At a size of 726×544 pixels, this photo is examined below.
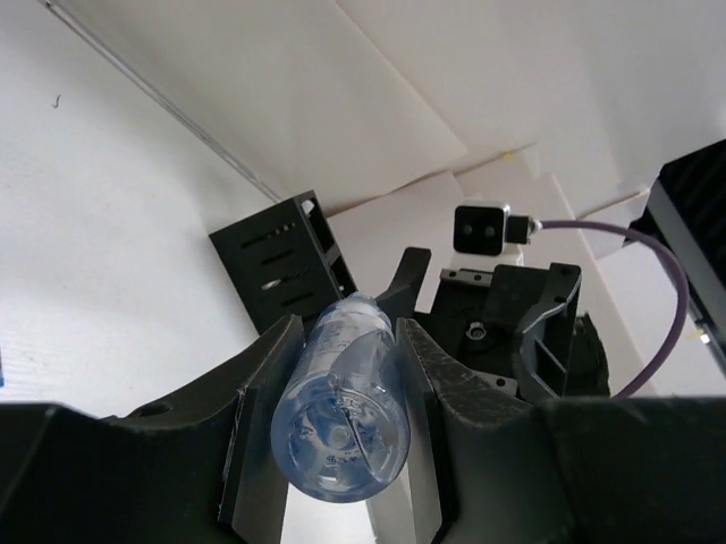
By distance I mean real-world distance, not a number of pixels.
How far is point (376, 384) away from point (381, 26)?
0.628m

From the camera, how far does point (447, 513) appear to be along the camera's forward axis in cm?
6.9

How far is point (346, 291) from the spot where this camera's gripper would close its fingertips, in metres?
0.523

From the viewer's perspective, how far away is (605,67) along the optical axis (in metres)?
0.794

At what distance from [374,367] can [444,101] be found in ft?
2.503

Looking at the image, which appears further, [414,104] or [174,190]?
[414,104]

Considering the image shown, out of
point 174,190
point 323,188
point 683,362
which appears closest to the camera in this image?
point 174,190

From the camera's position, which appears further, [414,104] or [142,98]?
[414,104]

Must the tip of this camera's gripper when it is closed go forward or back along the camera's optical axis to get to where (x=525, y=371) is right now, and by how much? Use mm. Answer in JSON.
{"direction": "forward", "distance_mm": 88}

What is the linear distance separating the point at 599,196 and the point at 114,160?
4.206 feet

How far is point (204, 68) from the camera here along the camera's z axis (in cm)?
60.9

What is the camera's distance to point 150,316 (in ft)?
1.406

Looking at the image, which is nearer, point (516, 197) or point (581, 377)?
point (581, 377)

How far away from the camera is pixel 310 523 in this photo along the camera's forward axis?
0.565 m

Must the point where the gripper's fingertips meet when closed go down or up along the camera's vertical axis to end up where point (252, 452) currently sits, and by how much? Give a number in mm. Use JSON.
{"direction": "down", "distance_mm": 17}

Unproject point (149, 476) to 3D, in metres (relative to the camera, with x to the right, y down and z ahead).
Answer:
(-0.026, 0.023, 0.052)

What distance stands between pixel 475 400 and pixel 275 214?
51.8 centimetres

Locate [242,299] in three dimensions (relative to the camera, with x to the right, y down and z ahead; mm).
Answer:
(-169, 29, 605)

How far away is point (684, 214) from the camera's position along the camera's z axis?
317.6 cm

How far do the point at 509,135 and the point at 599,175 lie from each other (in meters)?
0.416

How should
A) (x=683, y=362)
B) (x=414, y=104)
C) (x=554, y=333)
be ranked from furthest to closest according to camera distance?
(x=683, y=362) → (x=414, y=104) → (x=554, y=333)

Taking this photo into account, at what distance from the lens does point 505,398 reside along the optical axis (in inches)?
3.15

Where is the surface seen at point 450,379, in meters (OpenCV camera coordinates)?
(0.017, 0.020, 0.090)

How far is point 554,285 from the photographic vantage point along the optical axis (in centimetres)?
29.2

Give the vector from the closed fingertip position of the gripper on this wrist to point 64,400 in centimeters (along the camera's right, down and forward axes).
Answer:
(-21.1, 7.2, 16.5)

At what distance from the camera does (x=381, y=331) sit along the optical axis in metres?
0.138

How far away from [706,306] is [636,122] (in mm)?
2731
